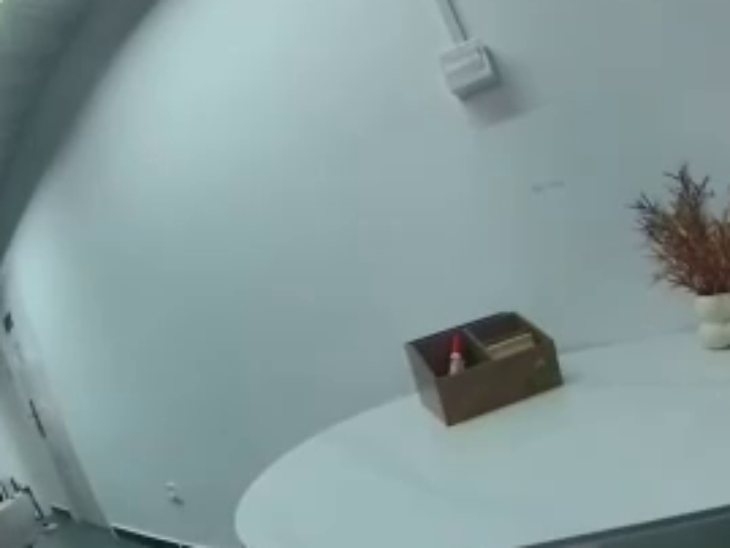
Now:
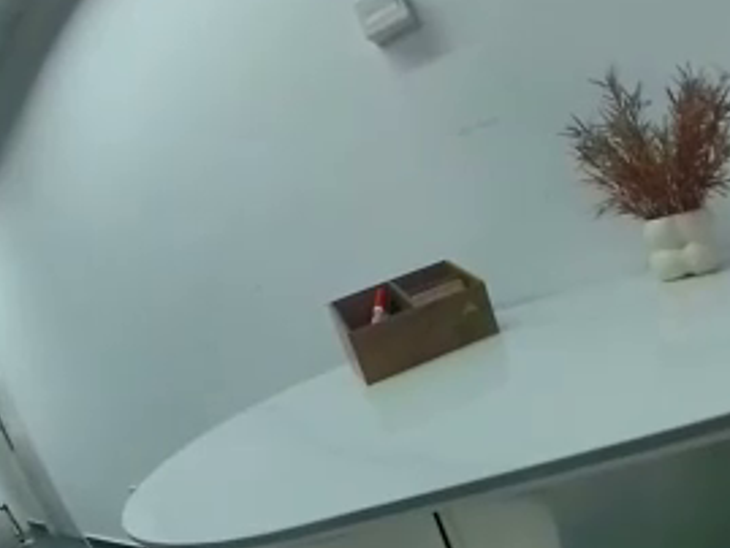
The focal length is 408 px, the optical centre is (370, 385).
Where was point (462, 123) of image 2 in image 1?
[534, 181]
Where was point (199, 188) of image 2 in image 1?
[269, 212]
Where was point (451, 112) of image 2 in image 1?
[525, 170]
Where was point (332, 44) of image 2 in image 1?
[413, 90]
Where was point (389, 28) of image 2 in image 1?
[472, 83]
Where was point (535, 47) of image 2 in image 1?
[608, 116]
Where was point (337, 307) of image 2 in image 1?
[416, 349]
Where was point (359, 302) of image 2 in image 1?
[436, 345]
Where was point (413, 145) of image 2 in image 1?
[486, 196]
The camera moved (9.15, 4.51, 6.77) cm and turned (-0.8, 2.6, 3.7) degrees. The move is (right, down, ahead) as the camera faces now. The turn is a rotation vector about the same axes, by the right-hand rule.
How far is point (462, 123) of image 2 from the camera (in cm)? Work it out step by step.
Match in image 1: (534, 181)
Lens distortion: too large to triangulate
Estimated depth: about 63.8 cm
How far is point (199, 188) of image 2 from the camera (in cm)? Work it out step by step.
Match in image 1: (269, 212)
Lens distortion: too large to triangulate
Estimated depth: about 94.5 cm
